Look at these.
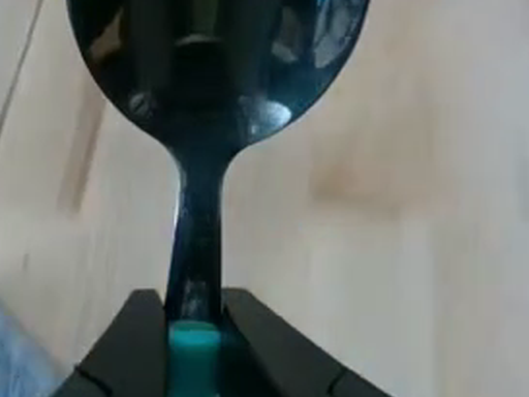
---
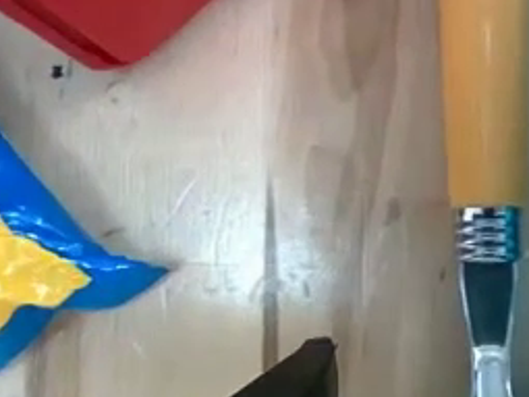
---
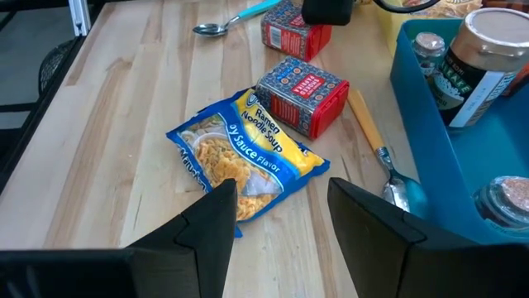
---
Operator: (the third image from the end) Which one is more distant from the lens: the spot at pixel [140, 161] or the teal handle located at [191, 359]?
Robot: The spot at pixel [140, 161] is further away.
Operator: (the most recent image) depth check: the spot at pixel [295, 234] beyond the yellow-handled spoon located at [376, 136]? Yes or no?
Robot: no
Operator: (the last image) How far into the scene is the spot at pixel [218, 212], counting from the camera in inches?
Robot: Roughly 3.0in.
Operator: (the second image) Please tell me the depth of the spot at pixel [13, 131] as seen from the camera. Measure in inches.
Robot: 4.9in or so.
